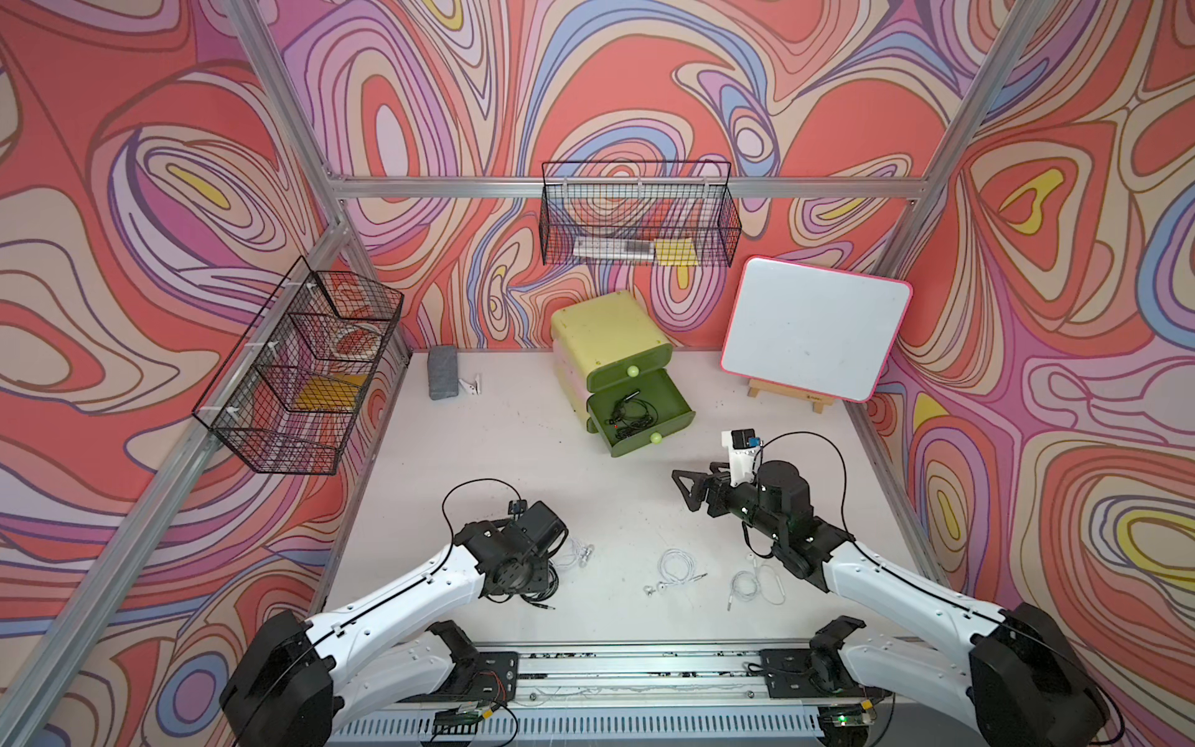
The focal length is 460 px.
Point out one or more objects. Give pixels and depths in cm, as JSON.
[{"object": "green yellow drawer cabinet", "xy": [610, 357], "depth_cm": 90.7}, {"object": "black earphones with silver buds", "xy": [626, 426], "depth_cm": 96.0}, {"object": "small white clip", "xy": [473, 388], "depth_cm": 111.3}, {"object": "pink framed whiteboard", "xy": [813, 328], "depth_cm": 103.2}, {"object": "wooden whiteboard easel", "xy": [818, 403], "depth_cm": 107.4}, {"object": "aluminium base rail", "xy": [564, 696], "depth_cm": 73.4}]
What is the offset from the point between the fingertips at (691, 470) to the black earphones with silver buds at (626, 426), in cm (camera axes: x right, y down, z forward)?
-11.3, -7.2, 12.3
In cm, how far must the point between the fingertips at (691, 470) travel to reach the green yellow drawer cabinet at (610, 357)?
26.8
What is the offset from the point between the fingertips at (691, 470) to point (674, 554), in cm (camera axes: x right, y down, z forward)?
-2.5, 16.9, 3.9
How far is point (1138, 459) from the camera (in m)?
0.563
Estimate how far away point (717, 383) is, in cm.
114.3
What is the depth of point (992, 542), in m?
0.786
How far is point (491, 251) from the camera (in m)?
1.042
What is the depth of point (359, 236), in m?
0.989
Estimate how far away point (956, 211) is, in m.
0.855
